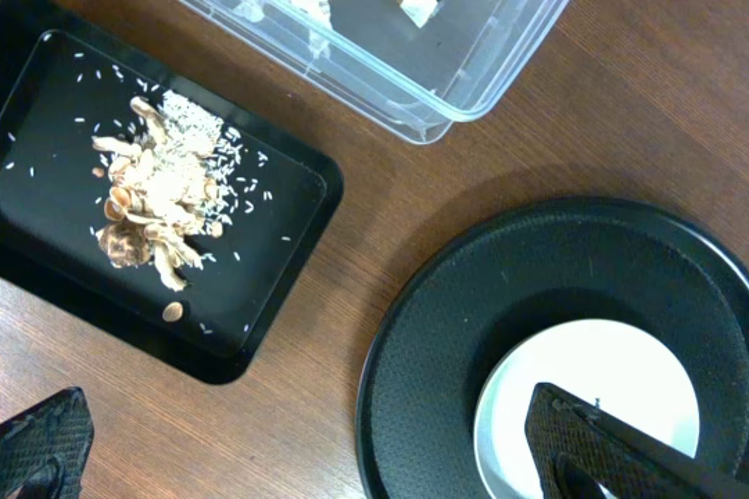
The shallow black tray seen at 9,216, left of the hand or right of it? Left
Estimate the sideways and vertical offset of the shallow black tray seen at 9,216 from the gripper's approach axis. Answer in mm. 242 mm left / 58 mm down
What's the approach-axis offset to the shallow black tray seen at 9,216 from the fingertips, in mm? Around 259 mm
